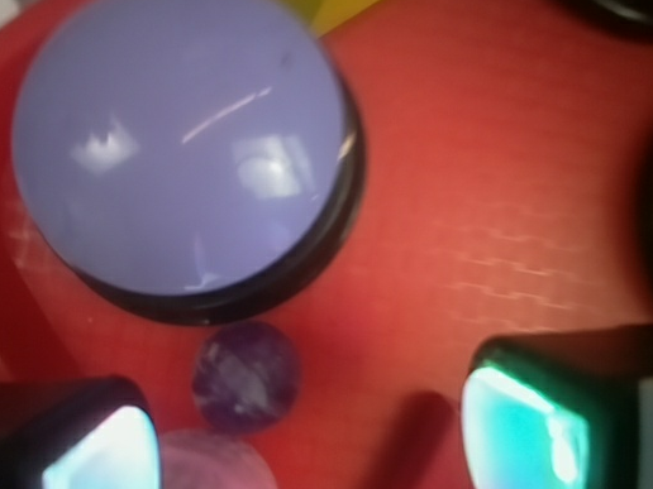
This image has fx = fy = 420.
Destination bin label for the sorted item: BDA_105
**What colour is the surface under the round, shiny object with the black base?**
Red

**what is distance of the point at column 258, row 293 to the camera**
9.2 cm

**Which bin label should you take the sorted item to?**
The sorted item should go to the bin labelled BDA_105.

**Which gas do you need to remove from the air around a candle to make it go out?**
Oxygen

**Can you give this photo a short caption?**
Lavender dome and marbled purple ball

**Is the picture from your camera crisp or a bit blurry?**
A bit blurry

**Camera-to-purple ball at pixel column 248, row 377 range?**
8.6 cm

